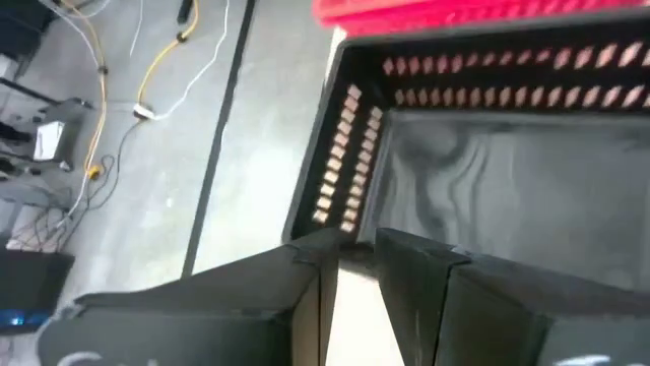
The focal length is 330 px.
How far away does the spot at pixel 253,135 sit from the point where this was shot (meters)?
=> Roughly 1.57 m.
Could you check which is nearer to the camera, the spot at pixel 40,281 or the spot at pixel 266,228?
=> The spot at pixel 266,228.
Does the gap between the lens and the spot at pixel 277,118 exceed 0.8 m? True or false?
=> True.
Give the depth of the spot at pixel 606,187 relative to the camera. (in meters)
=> Roughly 0.15 m.
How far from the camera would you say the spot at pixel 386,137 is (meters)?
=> Roughly 0.21 m.
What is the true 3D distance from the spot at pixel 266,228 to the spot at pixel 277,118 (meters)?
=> Roughly 0.51 m.
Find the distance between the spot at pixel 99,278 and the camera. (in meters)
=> Roughly 1.78 m.
